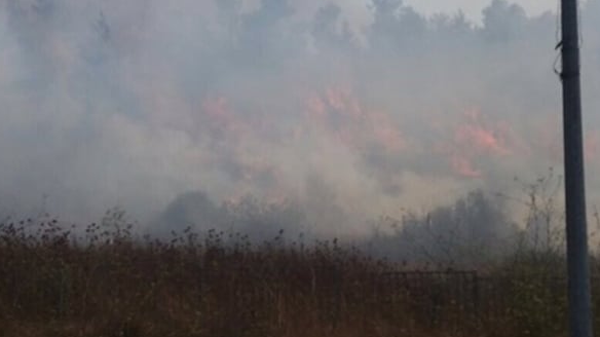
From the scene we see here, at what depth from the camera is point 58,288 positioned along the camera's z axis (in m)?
17.7

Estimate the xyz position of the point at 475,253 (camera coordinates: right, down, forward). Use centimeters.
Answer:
(316, 153, 2034)

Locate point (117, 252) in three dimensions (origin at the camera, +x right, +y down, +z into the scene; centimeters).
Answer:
(-327, 150, 2026)

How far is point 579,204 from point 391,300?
24.3ft

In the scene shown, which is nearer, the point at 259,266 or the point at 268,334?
the point at 268,334

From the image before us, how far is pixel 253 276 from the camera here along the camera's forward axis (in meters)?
19.2

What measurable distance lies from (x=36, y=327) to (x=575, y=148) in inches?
331

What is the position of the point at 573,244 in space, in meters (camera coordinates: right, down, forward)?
(2.89, 0.80, 11.89)

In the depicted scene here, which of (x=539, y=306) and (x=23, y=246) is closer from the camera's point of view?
(x=539, y=306)

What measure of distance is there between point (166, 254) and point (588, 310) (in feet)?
33.7

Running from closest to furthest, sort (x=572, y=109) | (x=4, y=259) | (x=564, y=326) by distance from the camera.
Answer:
(x=572, y=109) < (x=564, y=326) < (x=4, y=259)

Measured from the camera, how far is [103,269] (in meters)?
18.9

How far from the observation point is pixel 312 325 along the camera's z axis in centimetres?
1720

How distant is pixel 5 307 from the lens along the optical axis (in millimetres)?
17293

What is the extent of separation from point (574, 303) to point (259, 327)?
5893 millimetres

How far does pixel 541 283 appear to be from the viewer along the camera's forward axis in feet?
54.6

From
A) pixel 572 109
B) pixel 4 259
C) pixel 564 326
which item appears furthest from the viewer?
pixel 4 259

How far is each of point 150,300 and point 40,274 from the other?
2.02 m

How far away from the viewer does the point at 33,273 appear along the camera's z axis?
18.3m

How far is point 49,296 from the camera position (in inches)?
696

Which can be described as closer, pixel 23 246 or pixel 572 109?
pixel 572 109

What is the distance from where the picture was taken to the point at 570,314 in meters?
11.9

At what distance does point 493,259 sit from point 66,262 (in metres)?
7.26
